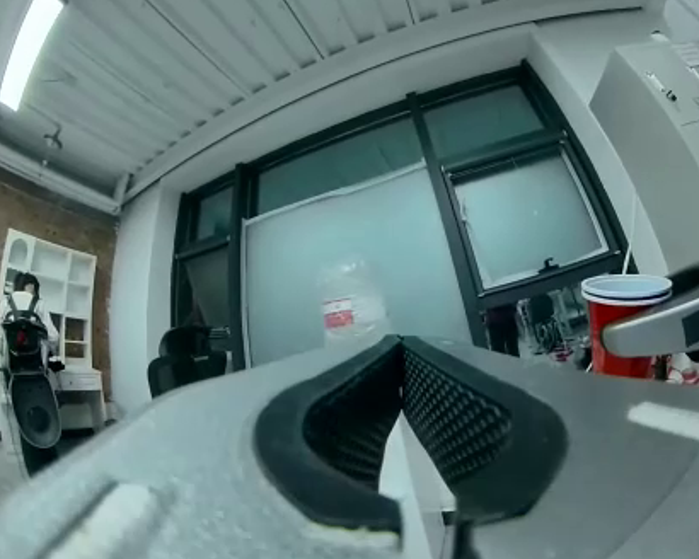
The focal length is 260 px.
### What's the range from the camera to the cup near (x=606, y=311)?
Somewhere near 14.3 centimetres.

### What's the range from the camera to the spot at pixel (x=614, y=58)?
Somewhere near 44.8 centimetres.

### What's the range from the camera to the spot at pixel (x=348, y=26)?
Somewhere near 116.6 centimetres.

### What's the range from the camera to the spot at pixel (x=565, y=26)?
Somewhere near 76.4 centimetres.

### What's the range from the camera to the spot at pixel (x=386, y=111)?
Somewhere near 162.3 centimetres.

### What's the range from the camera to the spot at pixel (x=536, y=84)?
Somewhere near 110.0 centimetres.

